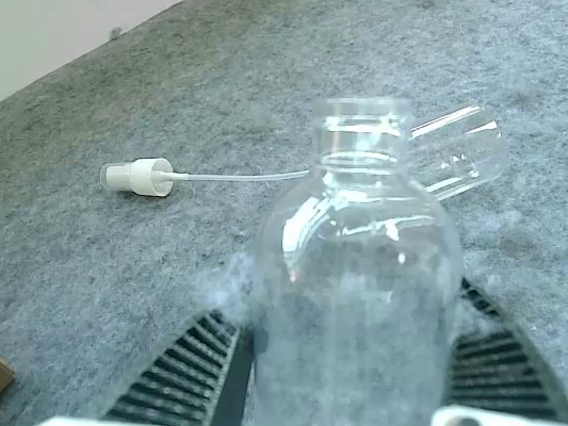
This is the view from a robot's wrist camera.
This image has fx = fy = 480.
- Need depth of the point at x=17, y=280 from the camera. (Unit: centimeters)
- 27.0 centimeters
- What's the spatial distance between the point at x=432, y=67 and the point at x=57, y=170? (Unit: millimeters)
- 267 millimeters
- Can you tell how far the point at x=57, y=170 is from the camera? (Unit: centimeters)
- 33.2 centimeters
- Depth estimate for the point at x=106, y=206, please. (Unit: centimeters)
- 29.8 centimeters
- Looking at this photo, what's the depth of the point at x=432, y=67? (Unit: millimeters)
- 331 millimeters
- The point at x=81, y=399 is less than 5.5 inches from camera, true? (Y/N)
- N
